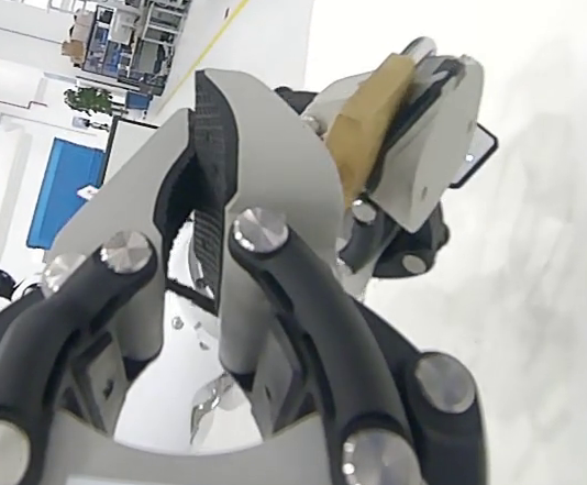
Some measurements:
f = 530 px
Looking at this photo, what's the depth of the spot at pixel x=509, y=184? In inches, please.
That's 14.1 in.
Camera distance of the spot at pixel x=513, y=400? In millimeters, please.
It's roughly 350 mm from the lens.
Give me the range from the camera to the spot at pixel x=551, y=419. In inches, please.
12.8 in, roughly.
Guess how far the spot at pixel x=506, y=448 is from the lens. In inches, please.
Looks like 13.9 in.
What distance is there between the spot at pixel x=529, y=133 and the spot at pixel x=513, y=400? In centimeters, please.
About 15.3 cm.
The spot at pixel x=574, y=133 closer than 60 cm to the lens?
Yes
